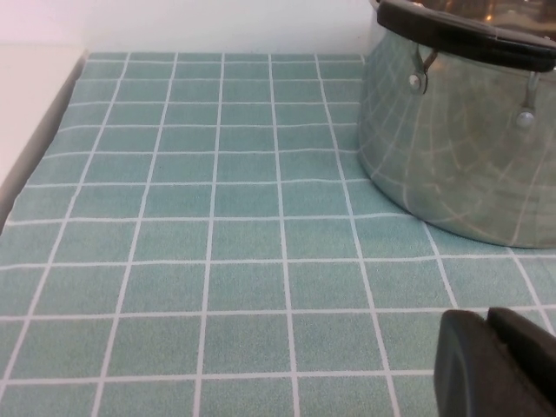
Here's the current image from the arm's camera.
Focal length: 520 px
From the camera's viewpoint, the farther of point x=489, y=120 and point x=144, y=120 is point x=144, y=120.
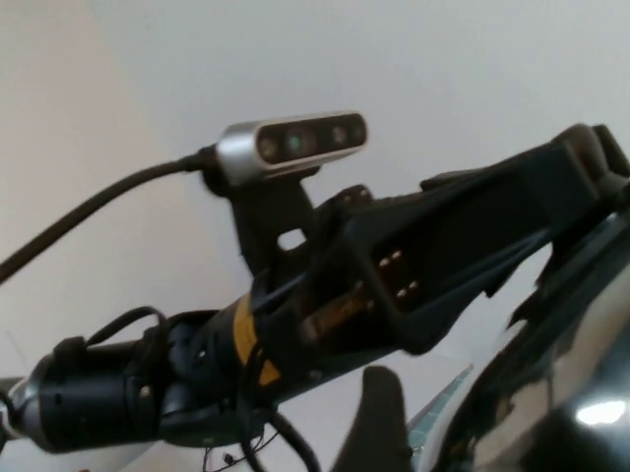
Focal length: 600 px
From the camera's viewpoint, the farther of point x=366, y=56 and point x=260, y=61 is point x=260, y=61.
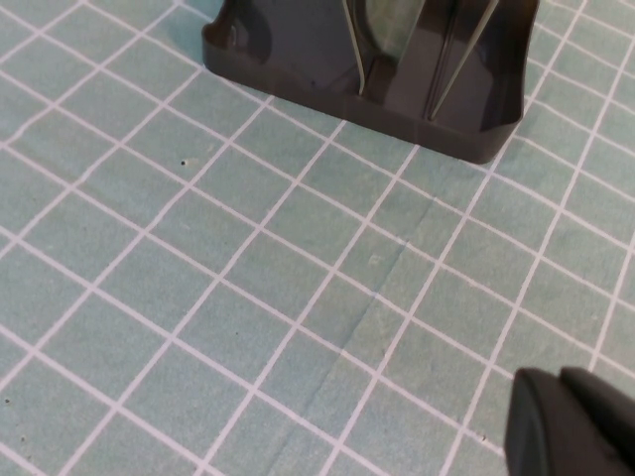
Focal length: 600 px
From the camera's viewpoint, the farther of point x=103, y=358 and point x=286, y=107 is point x=286, y=107.
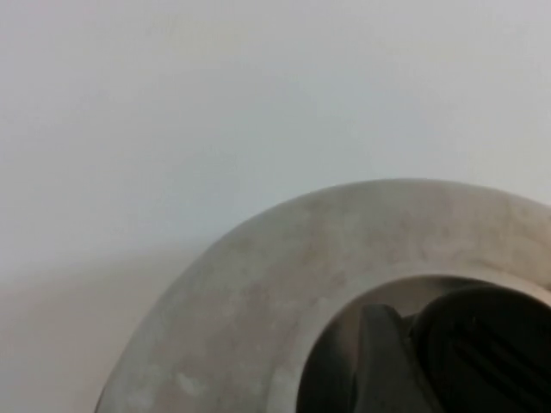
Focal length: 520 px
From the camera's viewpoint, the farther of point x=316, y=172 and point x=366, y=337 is point x=316, y=172.
